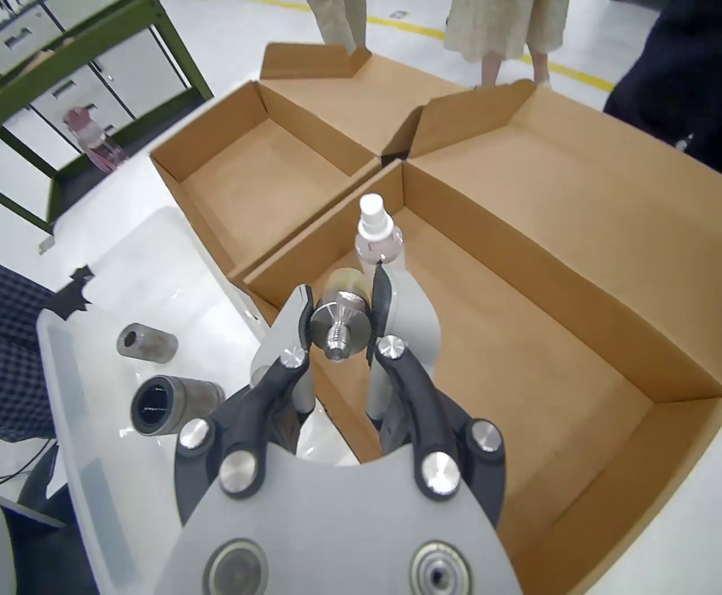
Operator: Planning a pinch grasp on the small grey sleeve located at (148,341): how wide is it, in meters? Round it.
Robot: 0.04
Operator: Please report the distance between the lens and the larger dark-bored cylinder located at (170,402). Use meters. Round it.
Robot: 0.23
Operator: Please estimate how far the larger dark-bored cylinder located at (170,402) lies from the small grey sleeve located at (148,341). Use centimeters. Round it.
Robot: 10
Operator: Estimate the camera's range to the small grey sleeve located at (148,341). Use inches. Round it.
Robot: 12
